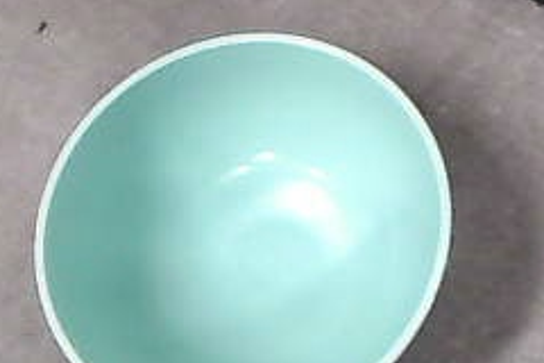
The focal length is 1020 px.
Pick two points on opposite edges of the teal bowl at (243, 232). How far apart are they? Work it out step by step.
Actual size ≈ 12.2 cm
Opposite edges: (37, 235), (449, 235)
Size in pixels = 449 − 37 = 412 px
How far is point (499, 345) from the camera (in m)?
0.312
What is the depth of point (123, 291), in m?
0.330
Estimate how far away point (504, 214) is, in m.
0.325
